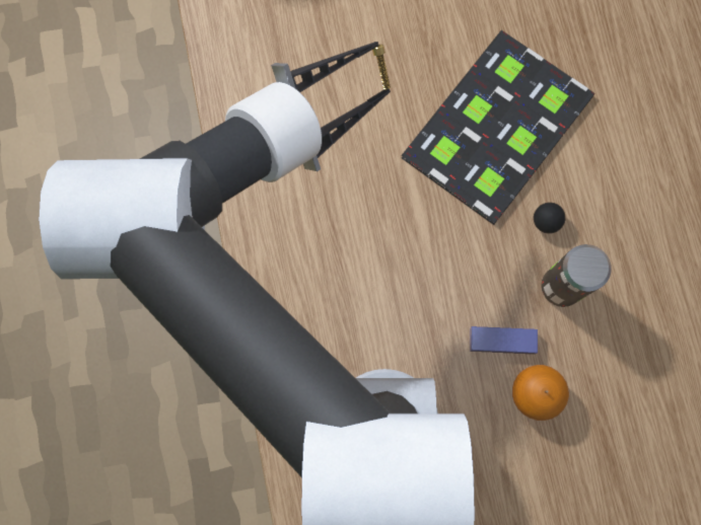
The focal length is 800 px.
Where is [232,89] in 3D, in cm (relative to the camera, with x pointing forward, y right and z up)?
(109.5, -16.0, 23.5)

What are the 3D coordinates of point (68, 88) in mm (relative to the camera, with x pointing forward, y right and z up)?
(2107, -741, 457)

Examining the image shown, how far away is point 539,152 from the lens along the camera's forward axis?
104.8 cm

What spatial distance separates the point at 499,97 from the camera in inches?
41.91

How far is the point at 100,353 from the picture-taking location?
1.97 m

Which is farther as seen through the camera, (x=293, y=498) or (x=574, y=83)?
(x=574, y=83)

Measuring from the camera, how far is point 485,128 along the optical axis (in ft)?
3.47

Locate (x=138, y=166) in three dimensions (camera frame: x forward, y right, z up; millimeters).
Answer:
(632, -167, 76)

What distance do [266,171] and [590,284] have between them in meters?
0.40

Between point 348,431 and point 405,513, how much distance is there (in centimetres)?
6.4

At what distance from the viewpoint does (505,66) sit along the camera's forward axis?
42.23 inches

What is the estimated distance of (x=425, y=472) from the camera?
1.645 feet

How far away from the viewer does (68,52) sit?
2.13 m

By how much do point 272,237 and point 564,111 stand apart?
16.37 inches

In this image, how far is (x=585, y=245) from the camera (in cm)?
90.0

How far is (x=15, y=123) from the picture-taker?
2094mm

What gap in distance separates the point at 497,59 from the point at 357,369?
1.478 feet

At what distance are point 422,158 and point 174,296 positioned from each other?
540 mm

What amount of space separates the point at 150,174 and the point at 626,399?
2.176 feet
